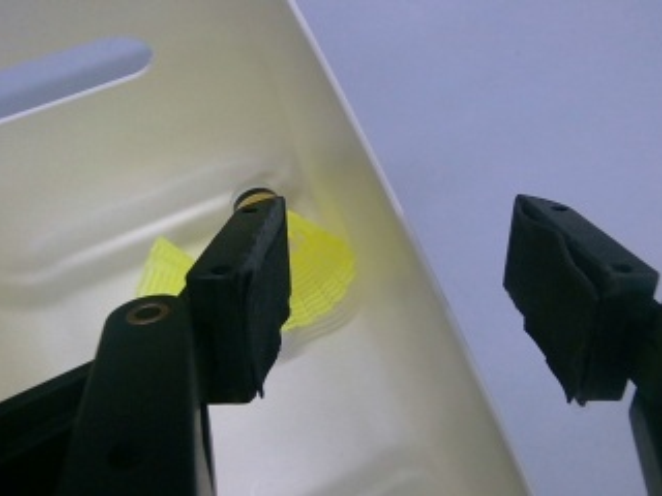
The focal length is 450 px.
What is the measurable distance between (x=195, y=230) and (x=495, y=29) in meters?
0.239

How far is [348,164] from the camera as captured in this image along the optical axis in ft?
0.912

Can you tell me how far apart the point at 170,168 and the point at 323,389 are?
0.150m

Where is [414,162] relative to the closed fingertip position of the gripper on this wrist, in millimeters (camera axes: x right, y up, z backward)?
(39, 50, -173)

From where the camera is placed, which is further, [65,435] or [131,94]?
[131,94]

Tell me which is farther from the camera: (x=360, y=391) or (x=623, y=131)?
(x=623, y=131)

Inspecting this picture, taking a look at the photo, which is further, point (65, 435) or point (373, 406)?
point (373, 406)

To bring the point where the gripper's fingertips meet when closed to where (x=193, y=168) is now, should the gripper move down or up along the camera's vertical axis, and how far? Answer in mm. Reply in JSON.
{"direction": "up", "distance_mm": 41}

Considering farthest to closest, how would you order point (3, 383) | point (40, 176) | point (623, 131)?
point (623, 131) > point (3, 383) > point (40, 176)

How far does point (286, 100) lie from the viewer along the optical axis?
28.2 centimetres

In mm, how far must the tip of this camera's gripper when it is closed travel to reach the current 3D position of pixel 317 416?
171

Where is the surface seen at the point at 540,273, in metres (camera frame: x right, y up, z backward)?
(0.044, -0.005, -0.090)

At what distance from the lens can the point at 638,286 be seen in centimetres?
6.9

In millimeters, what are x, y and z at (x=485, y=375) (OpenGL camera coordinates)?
(91, -75, -258)

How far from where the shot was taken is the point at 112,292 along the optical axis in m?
0.254

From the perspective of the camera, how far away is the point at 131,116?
0.240 metres

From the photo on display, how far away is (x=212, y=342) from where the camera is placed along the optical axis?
0.078m

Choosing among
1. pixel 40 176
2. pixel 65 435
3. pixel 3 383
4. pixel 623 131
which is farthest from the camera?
pixel 623 131

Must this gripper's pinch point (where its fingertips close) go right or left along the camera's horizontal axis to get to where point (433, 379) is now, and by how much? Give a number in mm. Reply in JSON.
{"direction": "right", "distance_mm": 46}

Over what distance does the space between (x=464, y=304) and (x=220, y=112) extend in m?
0.184

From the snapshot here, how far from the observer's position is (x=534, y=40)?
299mm

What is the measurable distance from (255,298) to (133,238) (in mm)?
204

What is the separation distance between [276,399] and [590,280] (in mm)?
203

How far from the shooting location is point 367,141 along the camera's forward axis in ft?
0.924

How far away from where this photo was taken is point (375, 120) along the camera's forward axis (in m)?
0.284

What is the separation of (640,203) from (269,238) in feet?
0.945

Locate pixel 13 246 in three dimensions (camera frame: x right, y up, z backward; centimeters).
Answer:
(-16.6, 0.1, -24.9)
